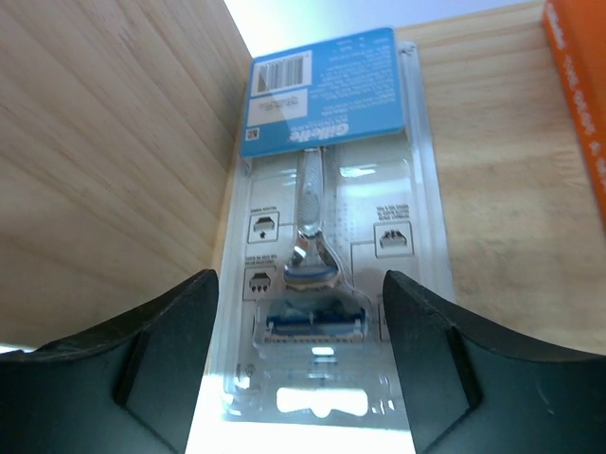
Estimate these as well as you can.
what's the forward distance to the orange box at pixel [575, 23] from the fingertips along the gripper's pointing direction
(A) 3.6 inches (B) 7.4 inches (C) 31.1 inches (D) 15.2 inches
A
